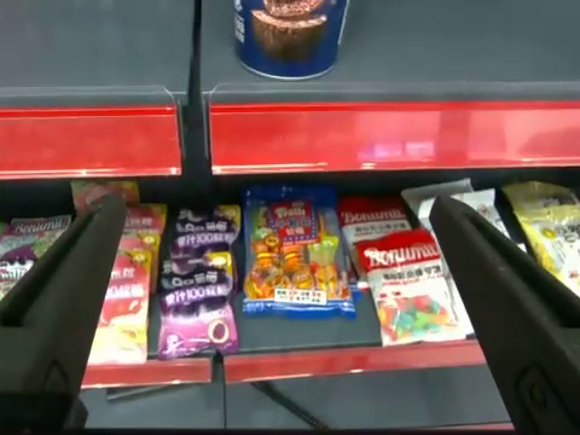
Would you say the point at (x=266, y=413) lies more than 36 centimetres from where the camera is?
Yes.

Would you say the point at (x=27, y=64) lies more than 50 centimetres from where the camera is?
No.

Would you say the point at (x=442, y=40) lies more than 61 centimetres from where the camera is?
No.

